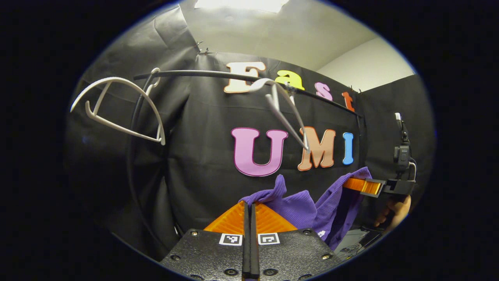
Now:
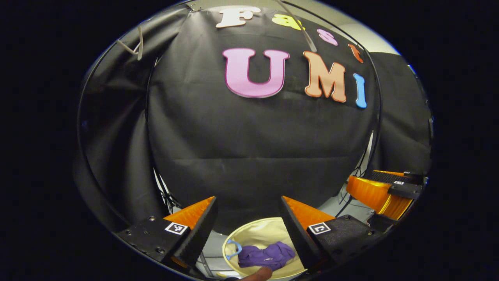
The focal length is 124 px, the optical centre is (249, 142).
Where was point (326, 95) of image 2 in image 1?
[316, 166]
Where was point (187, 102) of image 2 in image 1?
[204, 178]
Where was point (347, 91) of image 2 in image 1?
[335, 155]
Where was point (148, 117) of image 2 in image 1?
[169, 184]
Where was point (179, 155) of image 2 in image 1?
[197, 216]
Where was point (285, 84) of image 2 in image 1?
[282, 163]
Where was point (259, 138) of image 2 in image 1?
hidden
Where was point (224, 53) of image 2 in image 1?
[233, 132]
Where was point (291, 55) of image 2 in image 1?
[289, 133]
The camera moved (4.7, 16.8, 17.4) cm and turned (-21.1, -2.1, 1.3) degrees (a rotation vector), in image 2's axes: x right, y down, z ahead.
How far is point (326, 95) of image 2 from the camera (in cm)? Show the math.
In image 1: (316, 166)
Lens distortion: too large to triangulate
Depth ≈ 49.8 cm
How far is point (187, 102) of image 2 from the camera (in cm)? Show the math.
In image 1: (204, 178)
Lens distortion: too large to triangulate
Depth ≈ 41.5 cm
